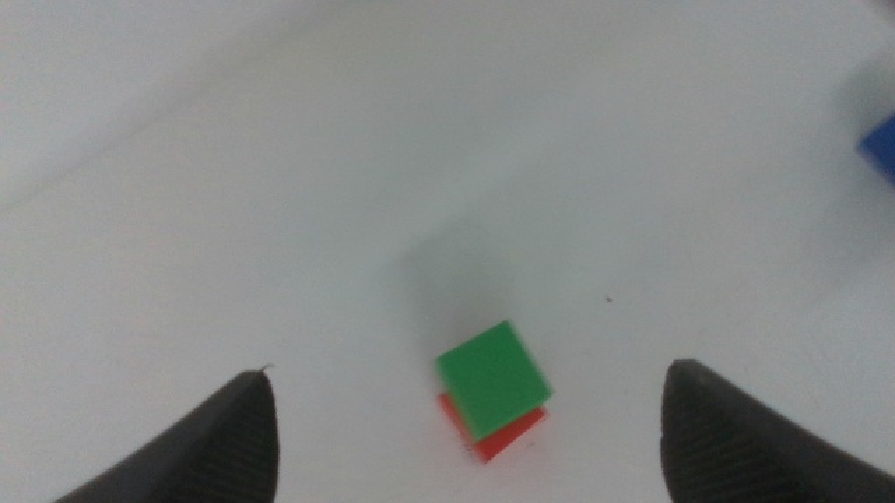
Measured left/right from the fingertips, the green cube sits 0.8 inches to the right.
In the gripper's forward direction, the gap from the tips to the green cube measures 8.1 inches.
